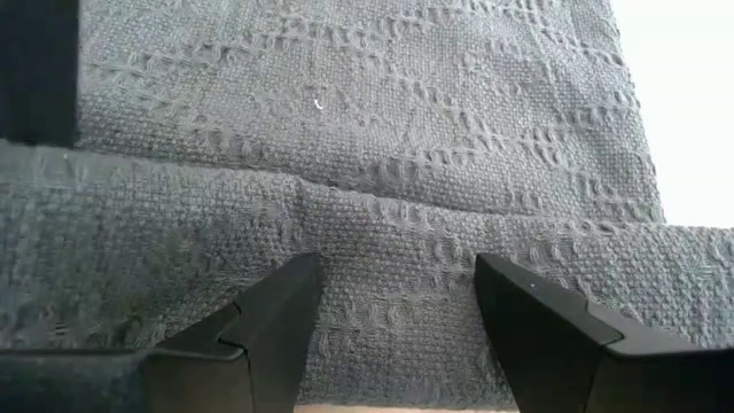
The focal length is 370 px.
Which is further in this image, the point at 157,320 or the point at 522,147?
the point at 522,147

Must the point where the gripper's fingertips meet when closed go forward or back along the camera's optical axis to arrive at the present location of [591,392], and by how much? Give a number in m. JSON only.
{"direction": "back", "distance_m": 0.049}

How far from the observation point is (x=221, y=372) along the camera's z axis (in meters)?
0.048

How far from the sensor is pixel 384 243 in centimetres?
11.2

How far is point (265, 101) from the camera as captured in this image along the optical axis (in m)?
0.133

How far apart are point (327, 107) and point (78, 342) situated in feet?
0.338

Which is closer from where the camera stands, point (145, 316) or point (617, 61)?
point (145, 316)

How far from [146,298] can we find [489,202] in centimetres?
11.2

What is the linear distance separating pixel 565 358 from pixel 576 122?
0.128m

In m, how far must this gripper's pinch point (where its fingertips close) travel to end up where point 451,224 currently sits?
0.023

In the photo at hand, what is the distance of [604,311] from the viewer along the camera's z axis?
70 millimetres

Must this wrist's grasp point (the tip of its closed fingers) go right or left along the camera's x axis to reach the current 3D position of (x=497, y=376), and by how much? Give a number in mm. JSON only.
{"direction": "right", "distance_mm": 26}

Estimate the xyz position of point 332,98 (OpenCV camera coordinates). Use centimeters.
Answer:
(-1.3, -4.1, 13.9)

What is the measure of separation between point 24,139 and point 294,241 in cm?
8.6

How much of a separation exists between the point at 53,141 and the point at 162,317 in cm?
6.4

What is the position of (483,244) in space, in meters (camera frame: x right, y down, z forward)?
(0.037, 0.012, 0.118)

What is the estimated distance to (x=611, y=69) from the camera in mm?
176

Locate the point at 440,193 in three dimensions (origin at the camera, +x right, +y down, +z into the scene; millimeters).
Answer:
(26, -5, 129)

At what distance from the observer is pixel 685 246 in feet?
0.422

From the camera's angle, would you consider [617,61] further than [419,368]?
Yes

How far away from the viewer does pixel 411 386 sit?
10.0cm

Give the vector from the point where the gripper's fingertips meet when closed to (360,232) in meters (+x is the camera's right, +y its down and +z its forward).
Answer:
(-0.012, -0.011, 0.002)

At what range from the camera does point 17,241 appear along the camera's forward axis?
0.316ft

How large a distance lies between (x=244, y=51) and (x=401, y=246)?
9.5 centimetres

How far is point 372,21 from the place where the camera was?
157 mm
